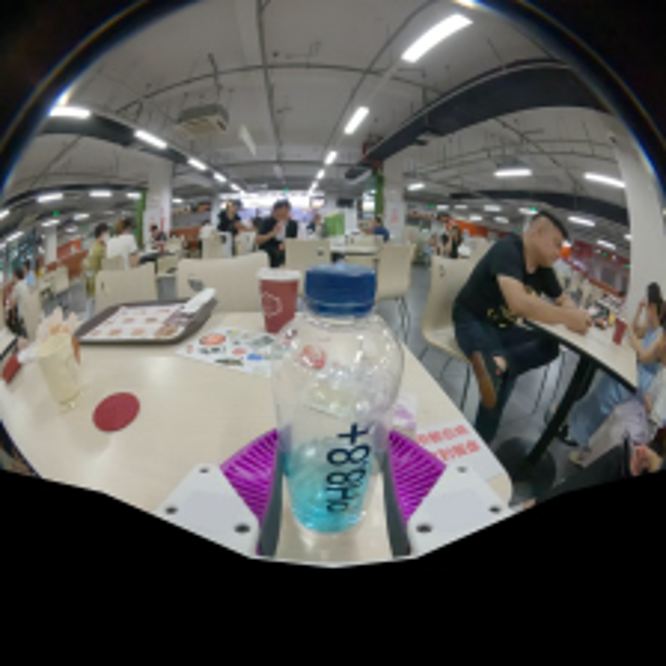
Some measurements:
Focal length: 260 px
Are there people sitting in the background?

Yes, several people are sitting at tables in the background.

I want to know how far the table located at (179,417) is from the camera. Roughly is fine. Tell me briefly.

Looking through the camera, the table located at (179,417) is about 28 centimeters away.

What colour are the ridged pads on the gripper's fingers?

Bright purple.

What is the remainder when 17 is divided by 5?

The remainder is 2, because 5 times 3 is 15.

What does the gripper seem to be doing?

It seems to be grasping a plastic bottle at a table in a dining area.

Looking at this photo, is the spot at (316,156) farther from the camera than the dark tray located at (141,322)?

Yes

